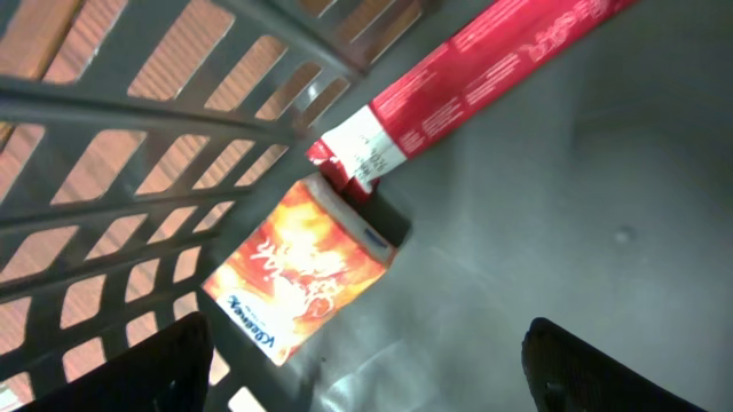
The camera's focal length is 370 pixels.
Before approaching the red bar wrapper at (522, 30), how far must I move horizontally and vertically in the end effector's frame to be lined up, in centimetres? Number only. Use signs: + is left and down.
-5.8, -7.1
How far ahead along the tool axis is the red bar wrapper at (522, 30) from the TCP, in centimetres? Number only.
8.1
